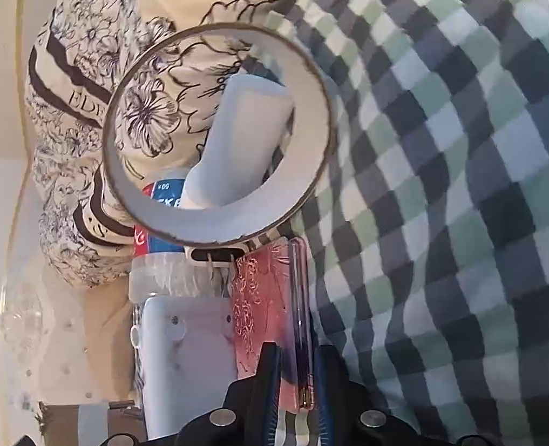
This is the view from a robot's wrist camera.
measured depth of the case near (259, 304)	14.5 centimeters.
closer one (the spot at (21, 297), the spot at (255, 101))	The spot at (255, 101).
the spot at (40, 78) depth estimate	50.6 centimeters.
Euclidean the spot at (255, 101)–the case near (259, 304)	9.0 centimeters.
depth reading for the spot at (65, 97)	51.8 centimeters.
depth order the spot at (134, 154) vs the spot at (344, 283) - farther	The spot at (134, 154).
est. distance the spot at (546, 439) to the spot at (134, 154)	29.0 centimeters.
the spot at (546, 439) depth	3.6 centimeters.
